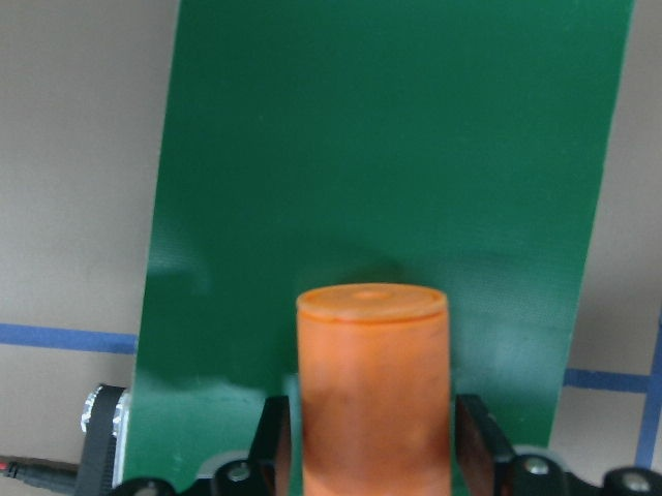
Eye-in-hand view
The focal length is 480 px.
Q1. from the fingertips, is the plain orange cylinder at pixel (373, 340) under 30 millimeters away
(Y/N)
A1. N

